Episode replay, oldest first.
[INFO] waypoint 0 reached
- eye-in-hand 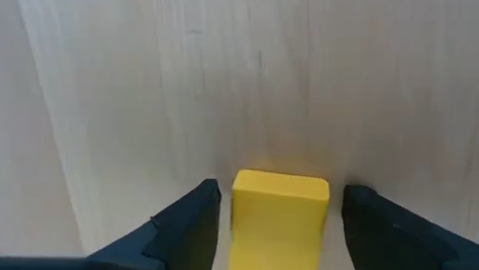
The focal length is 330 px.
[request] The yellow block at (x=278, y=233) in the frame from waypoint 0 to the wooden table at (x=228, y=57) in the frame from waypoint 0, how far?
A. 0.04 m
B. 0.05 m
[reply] B
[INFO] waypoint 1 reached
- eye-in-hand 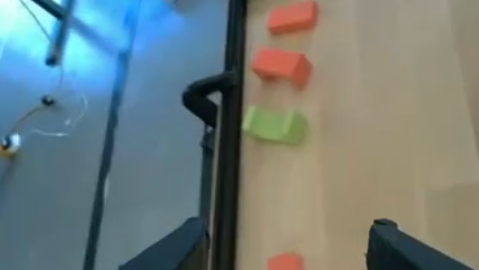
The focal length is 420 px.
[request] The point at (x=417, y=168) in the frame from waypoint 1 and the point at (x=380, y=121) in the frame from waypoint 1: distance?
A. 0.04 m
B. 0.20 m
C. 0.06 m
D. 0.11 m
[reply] C
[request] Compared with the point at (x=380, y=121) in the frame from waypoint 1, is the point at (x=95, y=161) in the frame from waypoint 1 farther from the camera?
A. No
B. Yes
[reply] B
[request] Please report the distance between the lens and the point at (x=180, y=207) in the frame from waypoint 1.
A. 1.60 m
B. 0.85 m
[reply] A
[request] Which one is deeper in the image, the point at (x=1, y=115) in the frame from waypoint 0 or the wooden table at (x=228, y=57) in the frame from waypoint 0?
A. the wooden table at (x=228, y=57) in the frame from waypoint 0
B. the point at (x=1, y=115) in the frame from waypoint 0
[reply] B
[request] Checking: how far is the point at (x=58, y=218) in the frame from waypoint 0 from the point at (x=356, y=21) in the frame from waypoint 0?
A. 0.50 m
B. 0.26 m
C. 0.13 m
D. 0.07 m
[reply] C
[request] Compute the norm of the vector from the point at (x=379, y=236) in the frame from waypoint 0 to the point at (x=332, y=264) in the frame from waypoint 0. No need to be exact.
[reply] 0.04 m
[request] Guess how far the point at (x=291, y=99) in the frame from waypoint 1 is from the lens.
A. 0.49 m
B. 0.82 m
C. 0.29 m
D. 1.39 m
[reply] A
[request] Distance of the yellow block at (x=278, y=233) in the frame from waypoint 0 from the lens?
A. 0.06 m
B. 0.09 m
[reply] B
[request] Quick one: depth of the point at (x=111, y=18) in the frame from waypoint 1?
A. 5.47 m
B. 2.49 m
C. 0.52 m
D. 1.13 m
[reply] B
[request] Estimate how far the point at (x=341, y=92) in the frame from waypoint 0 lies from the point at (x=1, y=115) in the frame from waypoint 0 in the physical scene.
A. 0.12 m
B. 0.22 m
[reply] A
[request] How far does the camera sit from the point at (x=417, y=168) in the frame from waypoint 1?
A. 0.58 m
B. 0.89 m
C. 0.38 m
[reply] C
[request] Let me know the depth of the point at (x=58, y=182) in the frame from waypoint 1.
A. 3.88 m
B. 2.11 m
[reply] B
